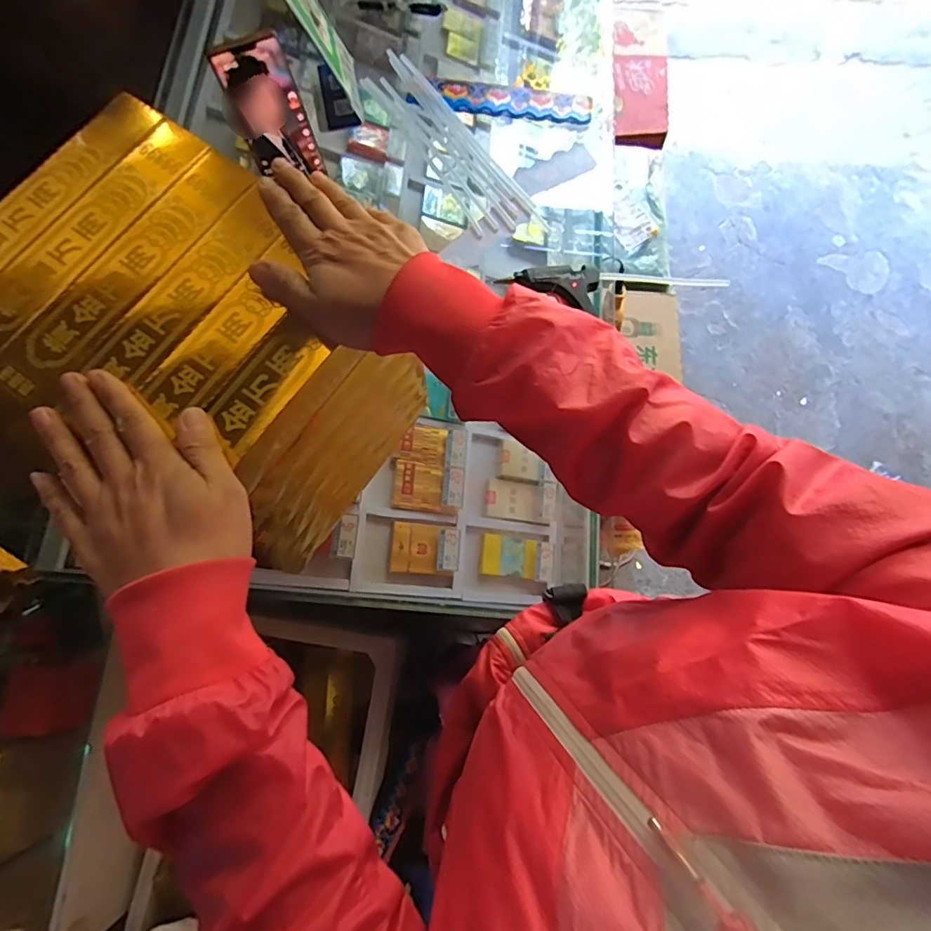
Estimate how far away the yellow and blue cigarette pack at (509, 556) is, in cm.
72.7
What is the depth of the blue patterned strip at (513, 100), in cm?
68.0
